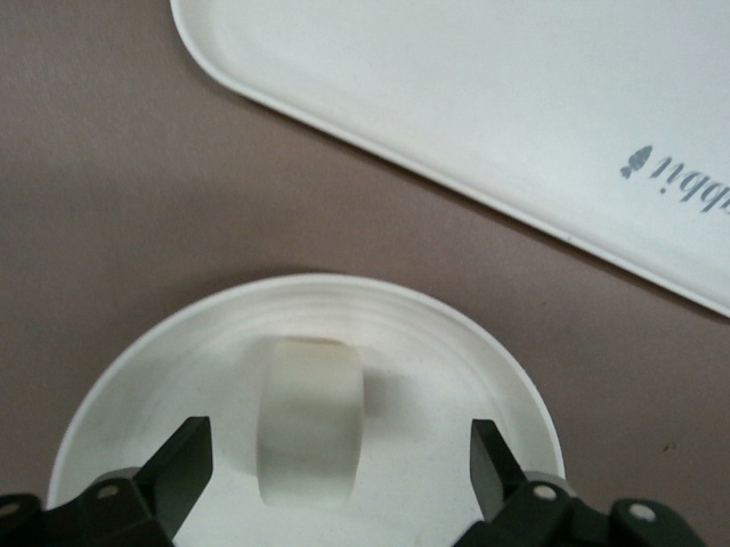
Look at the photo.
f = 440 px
Q: Edge to edge, how wide is the bun (inches)? Return JSON.
A: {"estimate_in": 1.3}
Q: what length is the bun
(in inches) Return JSON.
A: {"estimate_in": 2.3}
Q: Which one's further back, the tray or the bun? Return JSON.
A: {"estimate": "tray"}
Q: How far from the camera would you say the plate is (inches)? Return JSON.
A: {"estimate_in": 6.6}
